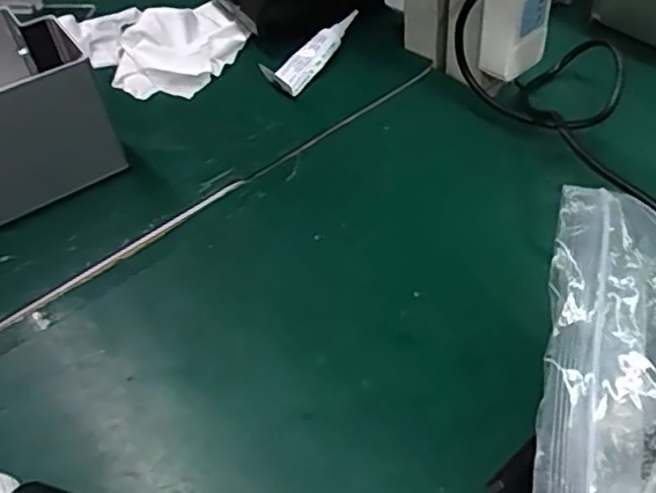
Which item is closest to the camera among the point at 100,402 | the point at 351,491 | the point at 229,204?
the point at 351,491

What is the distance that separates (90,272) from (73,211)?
0.070m

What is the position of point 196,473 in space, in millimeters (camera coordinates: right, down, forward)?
(-73, 126, 379)

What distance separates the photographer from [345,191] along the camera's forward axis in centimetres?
50.9

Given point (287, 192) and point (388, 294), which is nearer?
point (388, 294)

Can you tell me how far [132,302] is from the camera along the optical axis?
457 millimetres

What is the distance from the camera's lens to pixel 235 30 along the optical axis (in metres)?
0.663

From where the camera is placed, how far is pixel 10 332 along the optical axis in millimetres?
444

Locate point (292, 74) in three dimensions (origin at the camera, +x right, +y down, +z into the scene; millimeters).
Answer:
(-34, -161, 607)

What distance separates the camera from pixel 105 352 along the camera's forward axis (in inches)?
16.96

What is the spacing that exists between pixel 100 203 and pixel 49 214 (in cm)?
3.8

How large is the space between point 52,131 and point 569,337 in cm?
39.3

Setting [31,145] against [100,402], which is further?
[31,145]

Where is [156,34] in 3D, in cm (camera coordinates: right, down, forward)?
(-16.6, -20.6, 62.9)

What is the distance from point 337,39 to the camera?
24.78 inches

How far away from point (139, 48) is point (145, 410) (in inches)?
14.88

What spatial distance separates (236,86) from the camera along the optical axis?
617mm

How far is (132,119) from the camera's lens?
0.591m

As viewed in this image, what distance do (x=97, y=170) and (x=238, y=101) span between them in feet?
0.480

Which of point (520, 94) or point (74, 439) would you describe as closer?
point (74, 439)

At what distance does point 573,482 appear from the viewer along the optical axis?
9.09 inches

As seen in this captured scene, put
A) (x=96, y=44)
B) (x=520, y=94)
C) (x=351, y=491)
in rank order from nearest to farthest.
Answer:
(x=351, y=491), (x=520, y=94), (x=96, y=44)

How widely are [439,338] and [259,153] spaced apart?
0.718 feet
